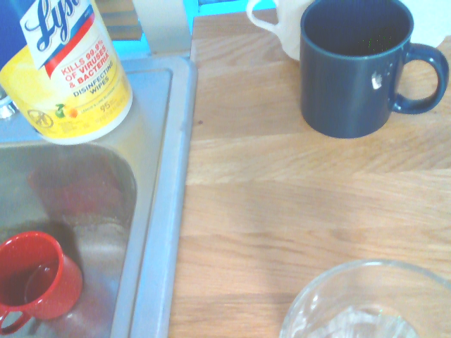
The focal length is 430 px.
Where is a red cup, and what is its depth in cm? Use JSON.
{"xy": [41, 281], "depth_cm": 51.2}
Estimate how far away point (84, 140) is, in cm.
40.5
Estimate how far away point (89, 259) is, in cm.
51.6
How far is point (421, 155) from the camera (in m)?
0.367
